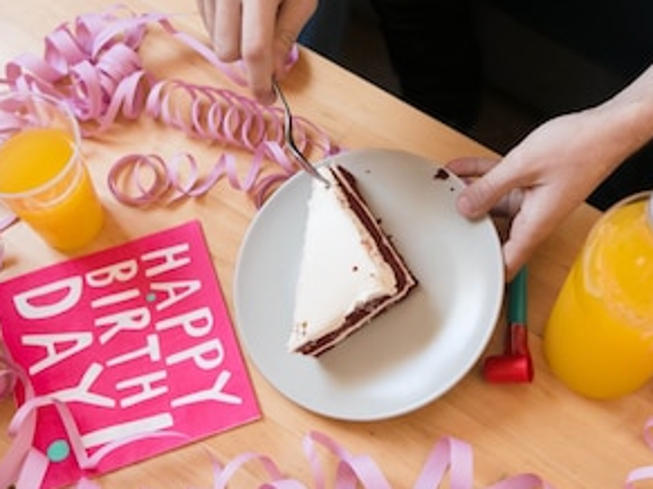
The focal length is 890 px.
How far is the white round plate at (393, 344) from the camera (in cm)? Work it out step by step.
Opposite edges: (369, 148), (369, 421)
Physical size ≈ 28.4 cm
Apparent size = 421 - 148 = 273 px
Distance = focal length × physical size / apparent size = 890 × 28.4 / 273 = 92.6 cm
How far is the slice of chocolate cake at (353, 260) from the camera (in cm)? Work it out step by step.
Opposite edges: (328, 162), (328, 351)
Physical size ≈ 19.3 cm
Apparent size = 351 - 162 = 189 px
Distance = focal length × physical size / apparent size = 890 × 19.3 / 189 = 90.9 cm
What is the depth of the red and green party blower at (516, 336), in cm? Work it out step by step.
Opposite edges: (519, 270), (523, 384)
Physical size ≈ 11.5 cm
Apparent size = √((523 - 519)² + (384 - 270)²) = 114 px
Distance = focal length × physical size / apparent size = 890 × 11.5 / 114 = 89.8 cm
